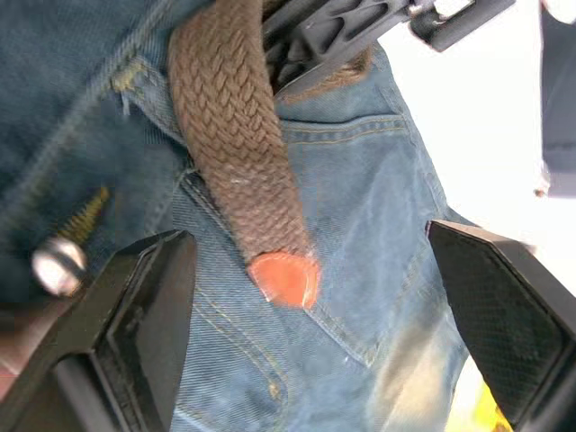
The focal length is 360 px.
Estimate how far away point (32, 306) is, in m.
0.090
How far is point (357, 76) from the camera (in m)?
0.167
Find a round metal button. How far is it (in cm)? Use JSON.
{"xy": [59, 265], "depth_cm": 9.2}
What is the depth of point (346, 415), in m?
0.240
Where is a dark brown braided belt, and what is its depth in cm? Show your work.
Location: (236, 126)
Endpoints: (198, 167), (286, 148)
Size in the image = sqrt((286 - 198)^2 + (167 - 148)^2) = 90 px
Real size: about 3.0 cm
Depth = focal length * real size / size in the image = 360 * 3.0 / 90 = 12.0 cm
